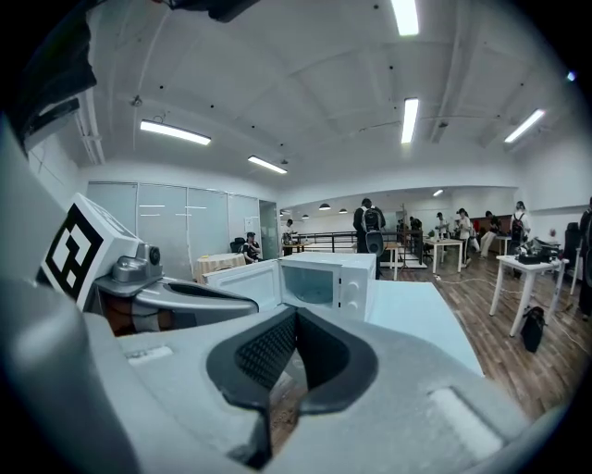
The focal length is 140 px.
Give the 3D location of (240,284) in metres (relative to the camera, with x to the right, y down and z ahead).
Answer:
(-0.238, 0.190, 0.532)

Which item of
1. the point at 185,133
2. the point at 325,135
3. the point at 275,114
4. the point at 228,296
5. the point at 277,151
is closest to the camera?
the point at 228,296

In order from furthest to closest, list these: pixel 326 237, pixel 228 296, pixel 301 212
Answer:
1. pixel 301 212
2. pixel 326 237
3. pixel 228 296

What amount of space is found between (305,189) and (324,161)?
1.100 meters

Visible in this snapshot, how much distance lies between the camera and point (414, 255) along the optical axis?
11.809ft

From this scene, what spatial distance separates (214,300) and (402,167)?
451.7 cm

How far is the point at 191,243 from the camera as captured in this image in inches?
106.10

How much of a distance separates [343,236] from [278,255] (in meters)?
2.328

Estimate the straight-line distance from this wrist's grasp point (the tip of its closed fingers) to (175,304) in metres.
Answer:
0.087

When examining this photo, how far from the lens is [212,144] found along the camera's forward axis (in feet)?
9.222

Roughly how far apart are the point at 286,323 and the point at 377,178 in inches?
170.83

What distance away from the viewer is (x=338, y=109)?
2276 mm

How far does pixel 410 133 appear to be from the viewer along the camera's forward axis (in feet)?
5.786

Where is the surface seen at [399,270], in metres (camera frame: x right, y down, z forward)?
(2.548, 0.831, 3.083)

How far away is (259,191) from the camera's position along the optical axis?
4437mm

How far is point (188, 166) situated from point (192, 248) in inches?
77.10

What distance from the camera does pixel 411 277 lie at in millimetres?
2561

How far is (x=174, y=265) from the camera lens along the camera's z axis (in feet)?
7.751

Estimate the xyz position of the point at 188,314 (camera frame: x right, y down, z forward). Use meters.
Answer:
(-0.080, 0.055, 0.078)

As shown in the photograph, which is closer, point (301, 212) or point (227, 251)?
point (227, 251)

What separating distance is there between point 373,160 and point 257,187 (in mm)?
3640

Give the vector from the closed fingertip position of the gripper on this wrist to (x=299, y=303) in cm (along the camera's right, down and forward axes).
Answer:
(0.7, 26.5, 54.1)

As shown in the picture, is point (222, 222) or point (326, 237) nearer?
point (222, 222)

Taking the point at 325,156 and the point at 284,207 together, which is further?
the point at 284,207

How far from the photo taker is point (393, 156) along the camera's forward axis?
3071 millimetres

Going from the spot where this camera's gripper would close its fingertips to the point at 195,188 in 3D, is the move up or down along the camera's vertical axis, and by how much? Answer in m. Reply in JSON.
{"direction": "up", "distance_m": 1.233}

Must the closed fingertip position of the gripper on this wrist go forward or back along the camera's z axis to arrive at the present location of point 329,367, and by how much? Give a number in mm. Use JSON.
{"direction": "back", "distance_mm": 42}
